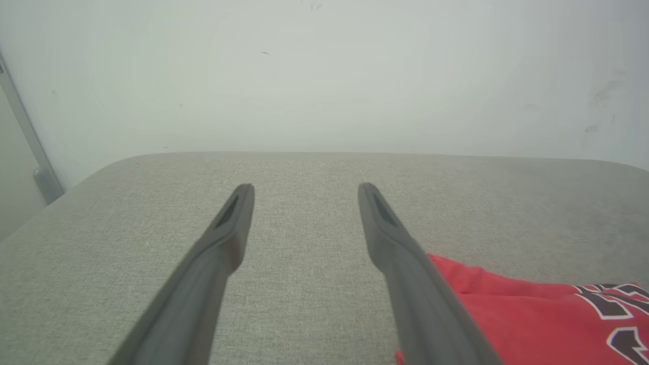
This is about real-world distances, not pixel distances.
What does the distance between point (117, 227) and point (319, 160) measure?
0.302 metres

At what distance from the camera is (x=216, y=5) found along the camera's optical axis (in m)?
0.514

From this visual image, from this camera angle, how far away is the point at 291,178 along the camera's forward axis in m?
0.403

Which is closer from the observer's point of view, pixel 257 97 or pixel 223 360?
pixel 223 360

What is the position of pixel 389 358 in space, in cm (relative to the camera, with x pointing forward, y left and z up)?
(19.6, -4.7, -12.8)

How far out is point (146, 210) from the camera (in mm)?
325

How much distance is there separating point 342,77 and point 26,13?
0.709 meters

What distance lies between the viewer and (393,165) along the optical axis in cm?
45.4

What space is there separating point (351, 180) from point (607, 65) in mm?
726

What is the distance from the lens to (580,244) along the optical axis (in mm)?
300

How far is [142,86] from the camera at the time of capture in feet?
1.946

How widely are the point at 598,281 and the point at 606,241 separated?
8.0cm

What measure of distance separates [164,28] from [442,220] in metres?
0.643

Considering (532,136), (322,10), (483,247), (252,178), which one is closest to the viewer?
(483,247)

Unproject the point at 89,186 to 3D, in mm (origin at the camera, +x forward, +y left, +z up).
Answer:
(389, 363, -7)

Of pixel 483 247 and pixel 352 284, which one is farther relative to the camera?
pixel 483 247

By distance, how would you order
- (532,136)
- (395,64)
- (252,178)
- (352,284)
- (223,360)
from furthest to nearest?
1. (532,136)
2. (395,64)
3. (252,178)
4. (352,284)
5. (223,360)

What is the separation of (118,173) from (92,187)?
46 mm

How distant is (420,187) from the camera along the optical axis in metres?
0.389

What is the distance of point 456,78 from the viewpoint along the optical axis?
2.001 ft

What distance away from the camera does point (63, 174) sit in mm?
716

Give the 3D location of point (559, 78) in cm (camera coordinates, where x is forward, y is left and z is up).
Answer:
(61.8, -56.0, 24.8)

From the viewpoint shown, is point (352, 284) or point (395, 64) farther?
point (395, 64)
